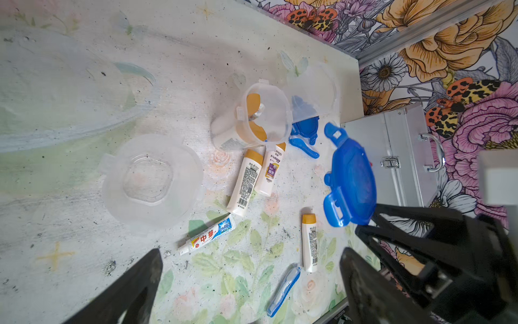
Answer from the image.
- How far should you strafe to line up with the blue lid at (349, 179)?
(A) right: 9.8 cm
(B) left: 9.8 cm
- A
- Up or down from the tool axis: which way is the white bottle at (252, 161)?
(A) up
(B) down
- B
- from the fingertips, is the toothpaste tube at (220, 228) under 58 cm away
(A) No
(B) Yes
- B
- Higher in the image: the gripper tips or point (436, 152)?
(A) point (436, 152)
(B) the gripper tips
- A
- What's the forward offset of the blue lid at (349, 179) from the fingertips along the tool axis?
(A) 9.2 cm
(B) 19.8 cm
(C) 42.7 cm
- A
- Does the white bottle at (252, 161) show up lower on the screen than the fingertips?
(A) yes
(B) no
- B
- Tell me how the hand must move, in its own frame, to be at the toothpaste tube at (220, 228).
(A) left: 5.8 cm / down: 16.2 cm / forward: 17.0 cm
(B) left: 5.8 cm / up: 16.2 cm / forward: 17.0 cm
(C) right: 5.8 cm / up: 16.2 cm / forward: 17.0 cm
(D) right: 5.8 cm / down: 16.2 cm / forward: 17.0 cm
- A
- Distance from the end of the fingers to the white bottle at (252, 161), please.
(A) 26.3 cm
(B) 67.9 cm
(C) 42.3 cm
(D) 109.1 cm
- A
